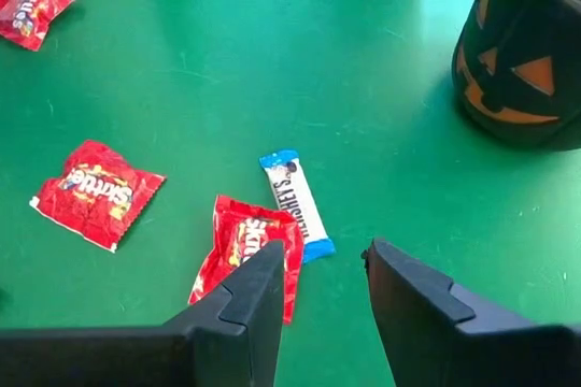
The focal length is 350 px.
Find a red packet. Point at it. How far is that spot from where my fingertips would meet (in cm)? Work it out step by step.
Where the fingertips would meet: pixel (329, 253), depth ≈ 10.9 cm
Red packet: pixel (93, 199), depth ≈ 26.9 cm
Forward = object depth - fingertip depth = 26.9 - 10.9 = 16.0 cm
Right of the fingertips ≈ -16.8 cm
Down from the fingertips ≈ -1.4 cm
Distance = √(forward² + right² + down²) = √(16.0² + (-16.8)² + (-1.4)²) = 23.2 cm
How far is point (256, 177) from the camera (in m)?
0.290
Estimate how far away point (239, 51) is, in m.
0.349
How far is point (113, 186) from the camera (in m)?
0.274
